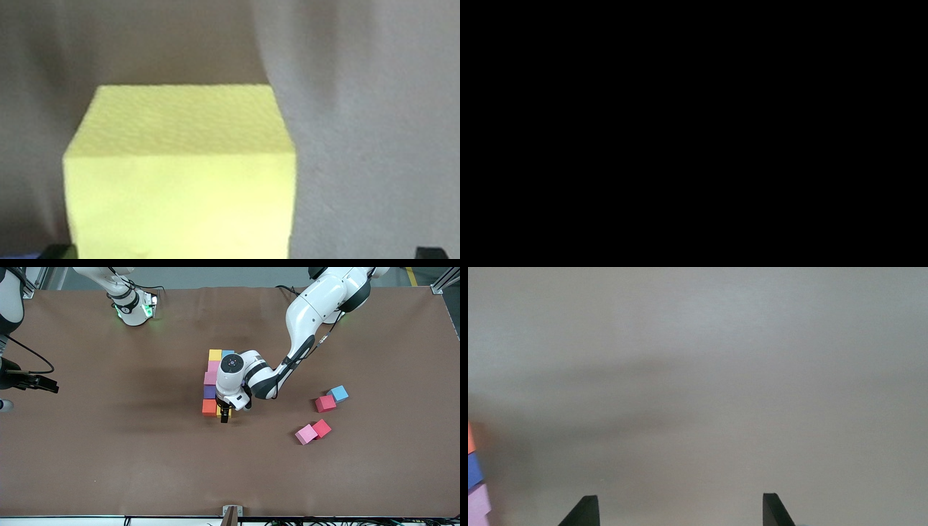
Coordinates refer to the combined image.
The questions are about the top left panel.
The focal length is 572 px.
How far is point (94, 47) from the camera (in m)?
0.20
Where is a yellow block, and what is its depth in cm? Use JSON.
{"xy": [179, 217], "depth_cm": 14.7}
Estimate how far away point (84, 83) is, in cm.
19.7
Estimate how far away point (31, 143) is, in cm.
20.1
